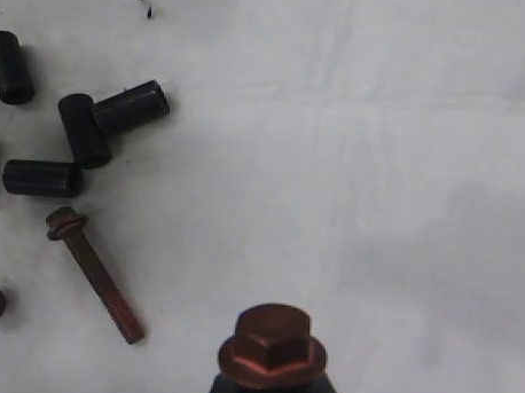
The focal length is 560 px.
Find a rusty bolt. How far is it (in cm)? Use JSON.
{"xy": [272, 354], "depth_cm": 9.0}
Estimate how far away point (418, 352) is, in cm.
25.4
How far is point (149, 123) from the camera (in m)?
0.289
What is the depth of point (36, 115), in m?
0.299
